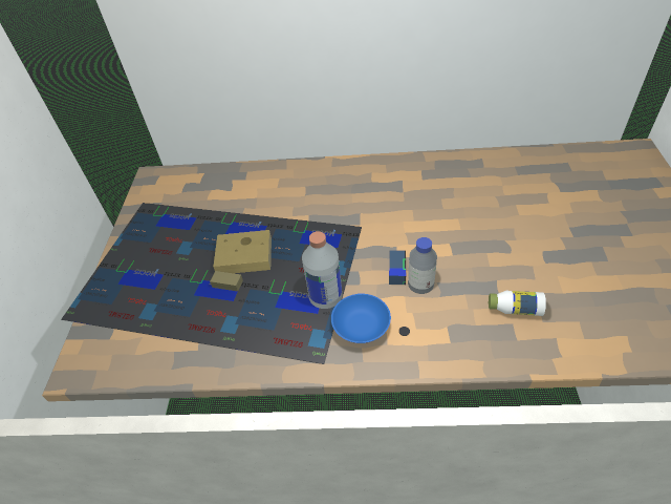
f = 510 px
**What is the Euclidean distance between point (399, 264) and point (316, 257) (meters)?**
0.208 metres.

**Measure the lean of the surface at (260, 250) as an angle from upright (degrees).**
90 deg.

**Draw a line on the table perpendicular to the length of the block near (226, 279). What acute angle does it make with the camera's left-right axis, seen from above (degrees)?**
71 deg.

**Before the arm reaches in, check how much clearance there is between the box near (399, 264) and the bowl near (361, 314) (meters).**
0.060 metres.

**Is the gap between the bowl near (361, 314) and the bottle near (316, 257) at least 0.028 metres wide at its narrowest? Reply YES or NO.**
NO.

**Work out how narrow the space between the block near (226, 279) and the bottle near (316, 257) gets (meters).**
0.150 metres.

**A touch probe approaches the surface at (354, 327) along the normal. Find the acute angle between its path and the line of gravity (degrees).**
0 deg.

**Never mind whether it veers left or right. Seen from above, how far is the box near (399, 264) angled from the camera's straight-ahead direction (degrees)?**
9 deg.

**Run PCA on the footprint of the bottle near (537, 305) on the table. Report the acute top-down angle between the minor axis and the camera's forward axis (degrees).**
7 deg.

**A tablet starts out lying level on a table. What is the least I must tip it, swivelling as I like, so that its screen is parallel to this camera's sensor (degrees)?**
43 deg.

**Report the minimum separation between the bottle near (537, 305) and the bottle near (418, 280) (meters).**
0.109 metres.

